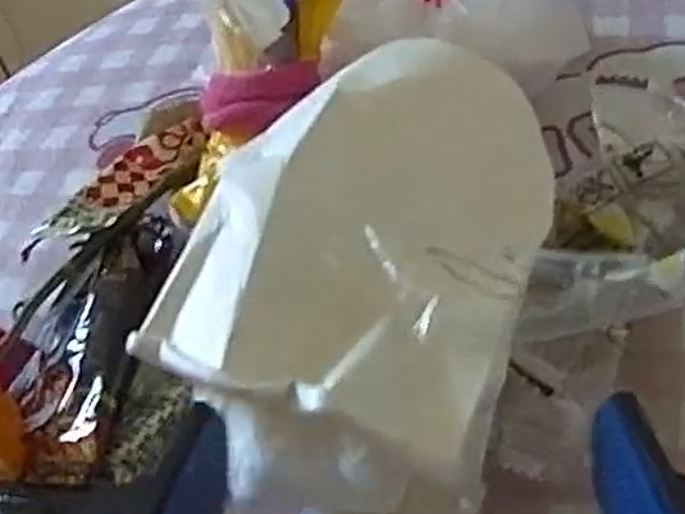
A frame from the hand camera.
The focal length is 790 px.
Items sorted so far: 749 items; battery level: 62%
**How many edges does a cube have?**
A cube has 12 edges.

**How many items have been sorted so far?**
749 items

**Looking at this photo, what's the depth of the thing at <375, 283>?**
I'd say 125 mm.

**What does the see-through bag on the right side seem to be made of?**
Clear plastic

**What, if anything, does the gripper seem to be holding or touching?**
A pale, crinkled packet or wrapper

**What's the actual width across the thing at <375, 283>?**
That'd be about 58 mm.

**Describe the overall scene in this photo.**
A table with a checked cloth is cluttered with plastic bags and colourful wrapped items. A pale object with a rounded end fills the middle of the view, and two blue gripper tips show near the bottom edge.

